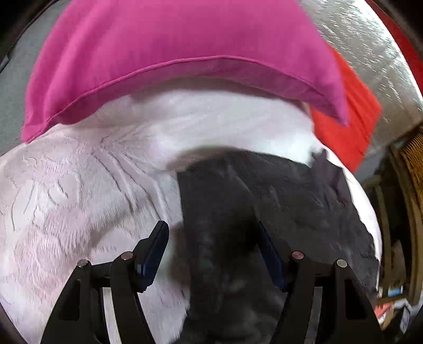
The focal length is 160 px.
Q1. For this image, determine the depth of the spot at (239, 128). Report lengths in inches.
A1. Estimated at 7.5 in.

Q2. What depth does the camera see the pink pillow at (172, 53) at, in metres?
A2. The camera is 0.070 m from the pink pillow at (172, 53).

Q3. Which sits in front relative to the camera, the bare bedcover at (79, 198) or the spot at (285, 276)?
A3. The spot at (285, 276) is closest.

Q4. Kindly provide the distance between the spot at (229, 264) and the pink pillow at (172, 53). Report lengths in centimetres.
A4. Roughly 13.8 cm.

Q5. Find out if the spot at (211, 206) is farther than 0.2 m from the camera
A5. no

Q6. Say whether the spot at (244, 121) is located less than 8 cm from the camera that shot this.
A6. no

